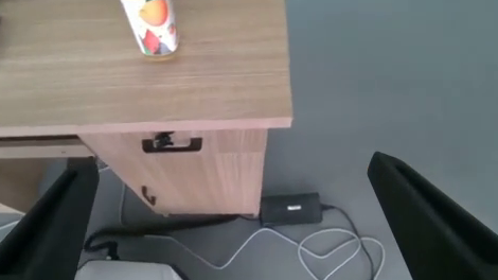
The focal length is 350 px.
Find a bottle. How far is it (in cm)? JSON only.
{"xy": [149, 12], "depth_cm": 46.1}
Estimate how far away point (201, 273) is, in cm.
117.4
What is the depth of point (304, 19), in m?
1.483
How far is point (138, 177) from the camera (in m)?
0.801
